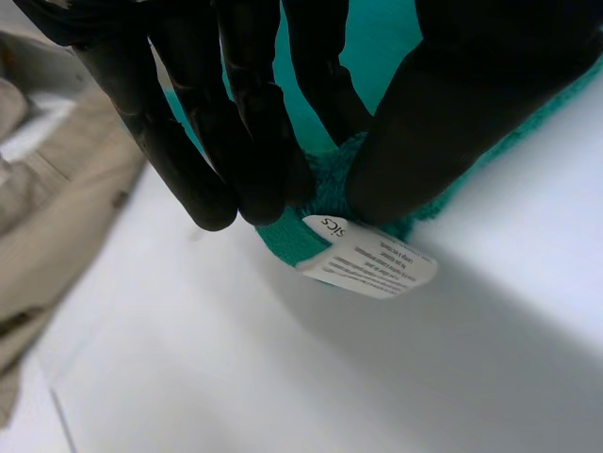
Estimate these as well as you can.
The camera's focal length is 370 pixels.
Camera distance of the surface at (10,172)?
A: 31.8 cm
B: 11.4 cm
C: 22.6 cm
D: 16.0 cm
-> A
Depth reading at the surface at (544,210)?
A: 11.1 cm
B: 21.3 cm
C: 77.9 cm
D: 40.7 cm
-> B
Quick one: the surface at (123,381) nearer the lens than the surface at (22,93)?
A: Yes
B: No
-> A
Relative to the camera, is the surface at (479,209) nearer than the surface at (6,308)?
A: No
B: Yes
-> B
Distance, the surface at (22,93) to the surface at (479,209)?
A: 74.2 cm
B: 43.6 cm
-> B
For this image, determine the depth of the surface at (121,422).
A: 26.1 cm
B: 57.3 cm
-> A
